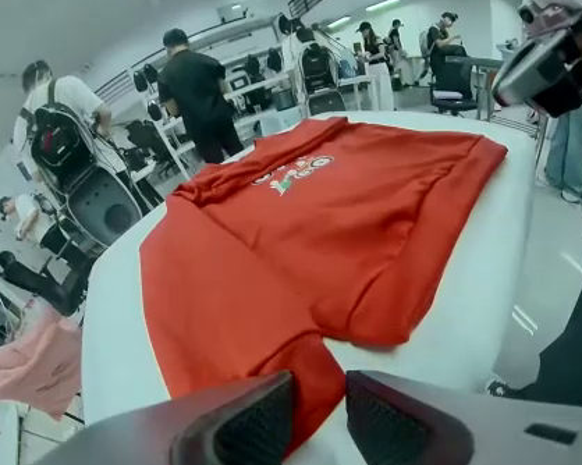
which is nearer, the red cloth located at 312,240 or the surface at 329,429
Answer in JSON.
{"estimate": "surface at 329,429"}

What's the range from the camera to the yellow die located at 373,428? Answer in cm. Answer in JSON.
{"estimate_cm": null}

